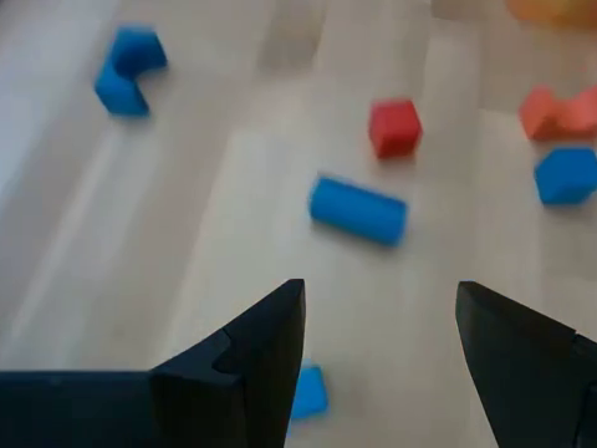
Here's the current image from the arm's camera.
The camera sees the point at x=59, y=355 at a depth of 9.9 in.
The point at x=187, y=218 appears at a camera distance of 11.2 in.
Between the point at x=188, y=291 and the point at x=182, y=97, the object deeper in the scene is the point at x=182, y=97.
The z-distance from the camera to the point at x=122, y=55 is 12.4 in.
